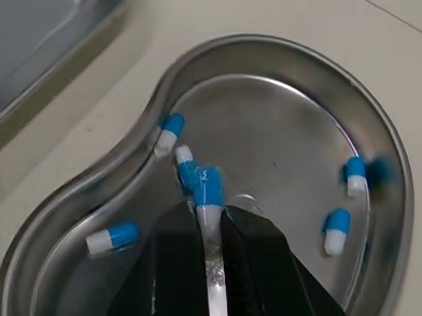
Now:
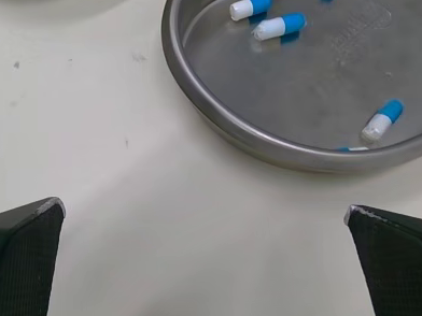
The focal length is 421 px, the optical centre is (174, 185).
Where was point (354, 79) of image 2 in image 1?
hidden
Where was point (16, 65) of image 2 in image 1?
out of view
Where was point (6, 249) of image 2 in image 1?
on the gripper
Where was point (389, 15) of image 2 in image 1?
[258, 205]
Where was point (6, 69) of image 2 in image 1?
out of view
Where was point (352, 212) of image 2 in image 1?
on the gripper
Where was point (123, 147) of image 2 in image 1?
out of view
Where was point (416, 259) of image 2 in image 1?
on the gripper
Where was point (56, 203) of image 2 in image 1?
out of view
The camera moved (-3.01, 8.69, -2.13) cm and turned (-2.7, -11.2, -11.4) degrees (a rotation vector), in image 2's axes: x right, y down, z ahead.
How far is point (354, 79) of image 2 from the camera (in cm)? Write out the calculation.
Match in image 1: hidden, so can't triangulate
Depth ≈ 17.4 cm
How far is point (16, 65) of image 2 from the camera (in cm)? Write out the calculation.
Match in image 1: out of view, so can't triangulate
Depth ≈ 17.4 cm
